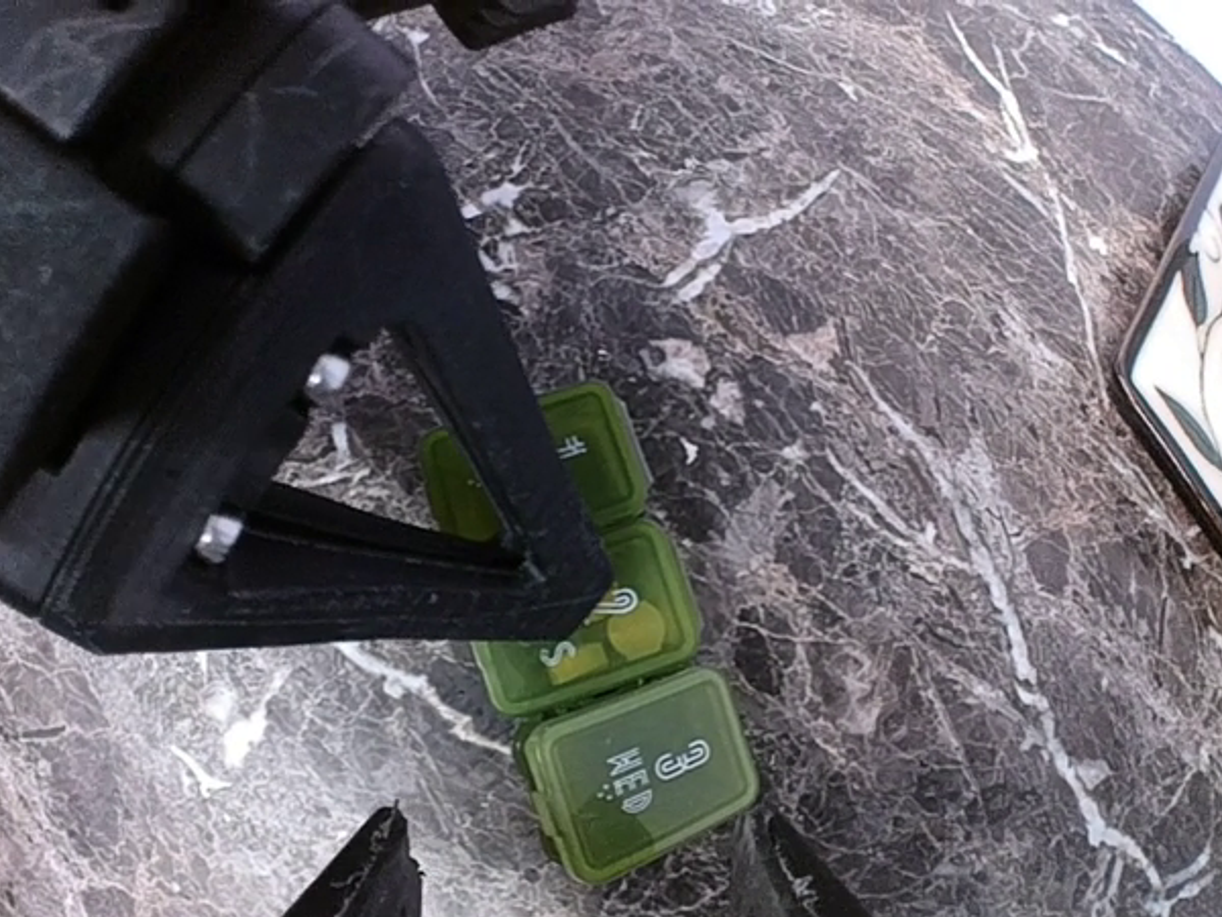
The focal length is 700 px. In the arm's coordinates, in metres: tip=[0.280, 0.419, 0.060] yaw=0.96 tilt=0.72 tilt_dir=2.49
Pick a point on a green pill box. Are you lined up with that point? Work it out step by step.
Green pill box: at (646, 769)
Spot straight below the gripper: (576, 831)
Error right in the picture ≈ 0.012 m
Error up in the picture ≈ 0.009 m
Picture right, in the arm's axes = (cos(yaw), sin(yaw)) = (cos(0.96), sin(0.96)) = (0.574, 0.819)
Picture up, in the arm's axes = (-sin(yaw), cos(yaw)) = (-0.819, 0.574)
Move = error right × picture right + error up × picture up = 0.012 × (0.574, 0.819) + 0.009 × (-0.819, 0.574) = (0.000, 0.015) m
Goal = tip + move = (0.280, 0.419) + (0.000, 0.015) = (0.280, 0.434) m
Distance to move = √(0.000² + 0.015²) = 0.015 m
Lined up (within 0.02 m)? 0.015 < 0.02, so yes
